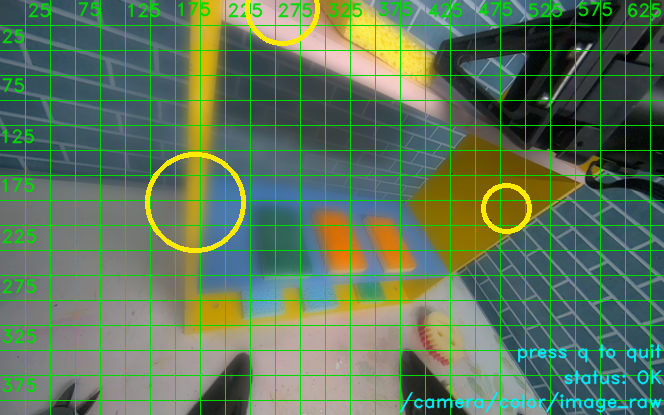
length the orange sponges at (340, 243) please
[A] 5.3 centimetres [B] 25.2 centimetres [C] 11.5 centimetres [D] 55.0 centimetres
C
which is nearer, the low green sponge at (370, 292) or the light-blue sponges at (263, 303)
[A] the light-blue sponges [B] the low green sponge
A
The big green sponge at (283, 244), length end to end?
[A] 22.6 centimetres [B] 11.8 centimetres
B
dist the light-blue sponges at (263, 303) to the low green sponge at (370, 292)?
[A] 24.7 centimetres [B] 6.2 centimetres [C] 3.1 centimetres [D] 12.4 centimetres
A
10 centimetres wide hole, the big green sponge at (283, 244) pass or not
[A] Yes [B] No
A
